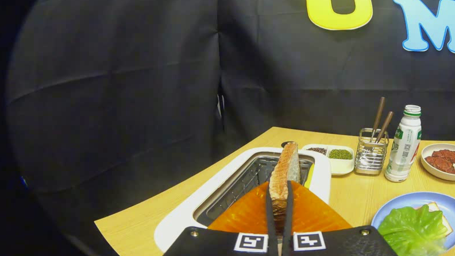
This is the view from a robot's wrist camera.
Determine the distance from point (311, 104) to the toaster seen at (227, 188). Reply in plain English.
62 centimeters
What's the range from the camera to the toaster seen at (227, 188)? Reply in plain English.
About 19 centimeters from the camera.
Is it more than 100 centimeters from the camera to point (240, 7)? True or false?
False.
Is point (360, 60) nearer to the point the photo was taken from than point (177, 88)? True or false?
True.
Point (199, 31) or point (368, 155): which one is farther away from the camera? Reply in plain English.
Point (199, 31) sits farther back.
